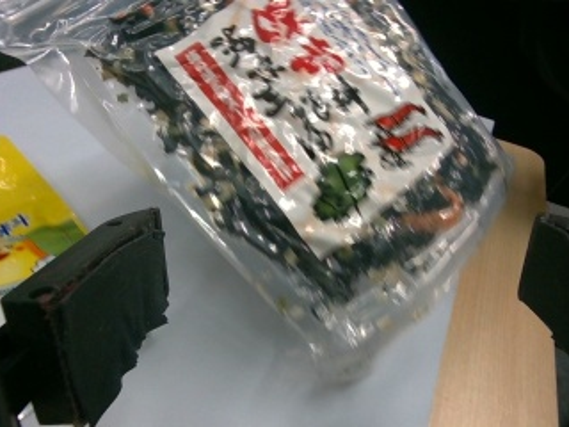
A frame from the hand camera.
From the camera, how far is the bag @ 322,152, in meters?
0.176
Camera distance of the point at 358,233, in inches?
6.7
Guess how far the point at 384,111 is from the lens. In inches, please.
7.3
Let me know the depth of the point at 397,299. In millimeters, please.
176
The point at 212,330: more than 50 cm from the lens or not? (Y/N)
N
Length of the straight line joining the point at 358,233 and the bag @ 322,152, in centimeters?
4.0
